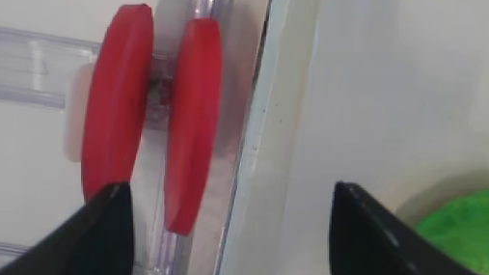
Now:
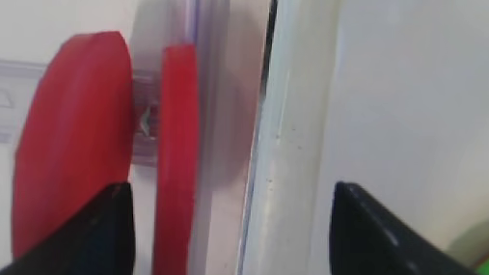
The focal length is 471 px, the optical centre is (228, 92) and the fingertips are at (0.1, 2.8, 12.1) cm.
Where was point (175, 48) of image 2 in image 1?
[201, 22]
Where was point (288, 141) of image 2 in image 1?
[272, 115]
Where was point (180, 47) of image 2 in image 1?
[206, 22]
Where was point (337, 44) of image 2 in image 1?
[315, 41]
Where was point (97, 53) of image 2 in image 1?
[140, 23]
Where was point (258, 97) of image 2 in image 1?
[251, 80]
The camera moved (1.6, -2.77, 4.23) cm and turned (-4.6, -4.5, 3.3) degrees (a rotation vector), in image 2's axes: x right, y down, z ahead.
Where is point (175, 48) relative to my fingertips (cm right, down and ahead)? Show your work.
Match in image 1: (201, 22)
Lens distortion: small
Corrected for the turn = (201, 22) rotated by (4.6, 4.5, -3.3) degrees = (233, -16)
Parallax in y = -16 - 48 = -64 px
Pixels from centre = -16 - 92 = -108 px
Depth = (focal length * move down - pixels from centre * move ahead) / parallax = (471 * (-2.77) - (-108) * 4.23) / (-64) = (-1304.67 - (-456.84)) / (-64) = -847.83 / (-64) = 13.2 cm
Right of the camera = (x - centre x) * depth / focal length = (175 - 228) * 13.2 / 471 = -1.5 cm
Down from the camera = (y - centre y) * depth / focal length = (48 - 92) * 13.2 / 471 = -1.2 cm
Offset = (right, down, depth) - fingertips = (-1.5, -1.2, 13.2) - (0.1, 2.8, 12.1) = (-1.6, -4.0, 1.1) cm
Would closing now pinch that exact spot? no
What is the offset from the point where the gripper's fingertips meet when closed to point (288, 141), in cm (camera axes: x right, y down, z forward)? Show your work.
Match in image 1: (272, 115)
Lens distortion: small
Corrected for the turn = (272, 115) rotated by (4.6, 4.5, -3.3) degrees = (310, 74)
Parallax in y = 74 - 141 = -67 px
Pixels from centre = 74 - 92 = -18 px
Depth = (focal length * move down - pixels from centre * move ahead) / parallax = (471 * (-2.77) - (-18) * 4.23) / (-67) = (-1304.67 - (-76.14)) / (-67) = -1228.53 / (-67) = 18.3 cm
Right of the camera = (x - centre x) * depth / focal length = (288 - 228) * 18.3 / 471 = 2.3 cm
Down from the camera = (y - centre y) * depth / focal length = (141 - 92) * 18.3 / 471 = 1.9 cm
Offset = (right, down, depth) - fingertips = (2.3, 1.9, 18.3) - (0.1, 2.8, 12.1) = (2.2, -0.9, 6.2) cm
Would closing now pinch that exact spot? no
